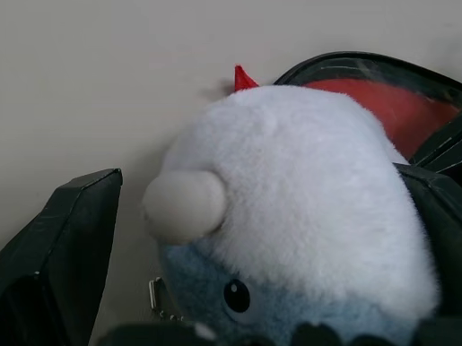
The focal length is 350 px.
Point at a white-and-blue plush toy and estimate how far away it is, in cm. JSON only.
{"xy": [296, 207], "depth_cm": 6.6}
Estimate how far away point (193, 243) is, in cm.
7.2
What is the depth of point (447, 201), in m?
0.07
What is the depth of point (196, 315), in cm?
7.3
